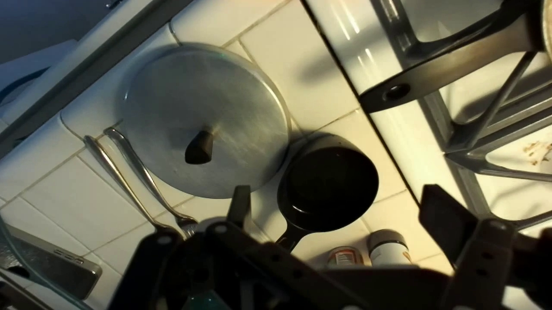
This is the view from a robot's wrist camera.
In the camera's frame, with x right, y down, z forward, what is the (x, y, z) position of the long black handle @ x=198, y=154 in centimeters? (-6.5, -0.2, 26.0)
